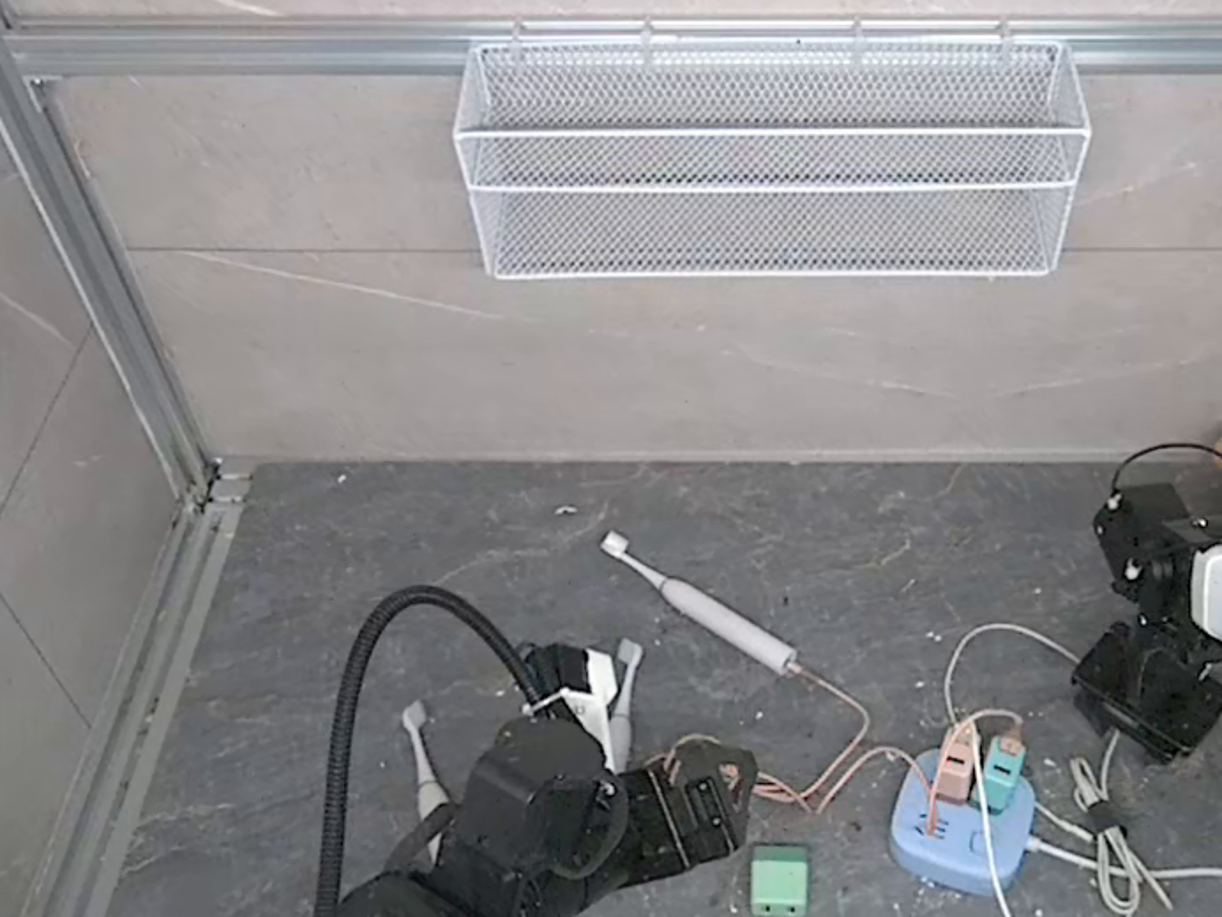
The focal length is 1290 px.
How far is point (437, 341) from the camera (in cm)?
116.4
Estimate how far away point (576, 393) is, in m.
1.208
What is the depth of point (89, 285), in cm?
106.6
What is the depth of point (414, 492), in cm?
121.8
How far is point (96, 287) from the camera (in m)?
1.066
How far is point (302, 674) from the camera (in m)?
1.084
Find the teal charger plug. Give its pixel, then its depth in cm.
(1005, 760), 93.6 cm
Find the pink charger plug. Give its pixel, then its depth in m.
(956, 762), 0.936 m
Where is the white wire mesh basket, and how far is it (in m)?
(850, 177), 0.900 m
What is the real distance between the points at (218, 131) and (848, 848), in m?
0.741
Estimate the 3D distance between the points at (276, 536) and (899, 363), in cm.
59.6
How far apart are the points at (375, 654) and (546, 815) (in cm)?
11.6
